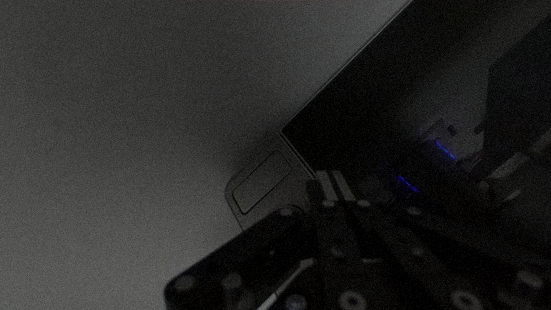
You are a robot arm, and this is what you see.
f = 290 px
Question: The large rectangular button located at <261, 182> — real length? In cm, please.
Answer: 5.9cm

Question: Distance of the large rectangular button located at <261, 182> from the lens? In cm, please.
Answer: 25.5cm

